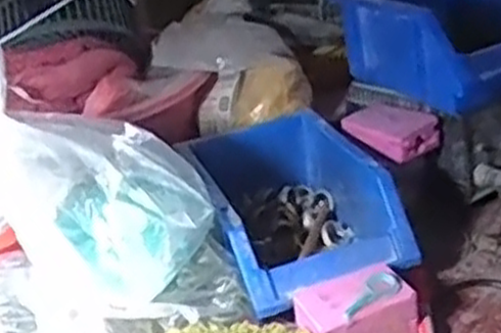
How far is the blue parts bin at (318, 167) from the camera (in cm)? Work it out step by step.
Edge pixels: (224, 233), (390, 174)
Actual size ~ 13.3 cm
Apparent size = sqrt((390 - 224)**2 + (233 - 174)**2) = 176 px
Focal length ~ 800 px
Depth = focal length * actual size / apparent size = 800 * 13.3 / 176 = 60.5 cm
